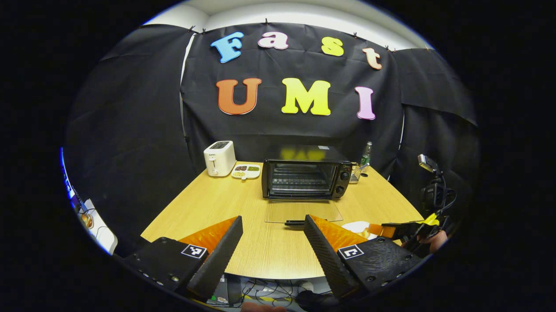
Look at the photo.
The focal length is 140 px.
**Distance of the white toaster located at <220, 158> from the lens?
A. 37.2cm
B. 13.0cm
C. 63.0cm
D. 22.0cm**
C

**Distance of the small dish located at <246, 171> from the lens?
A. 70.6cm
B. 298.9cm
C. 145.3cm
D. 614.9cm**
A

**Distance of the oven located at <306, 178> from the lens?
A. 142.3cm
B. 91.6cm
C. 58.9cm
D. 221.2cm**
C

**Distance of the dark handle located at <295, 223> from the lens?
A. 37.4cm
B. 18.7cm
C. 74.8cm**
A

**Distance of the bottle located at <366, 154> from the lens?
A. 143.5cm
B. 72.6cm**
B

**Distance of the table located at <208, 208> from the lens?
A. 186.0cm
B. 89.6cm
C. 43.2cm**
C

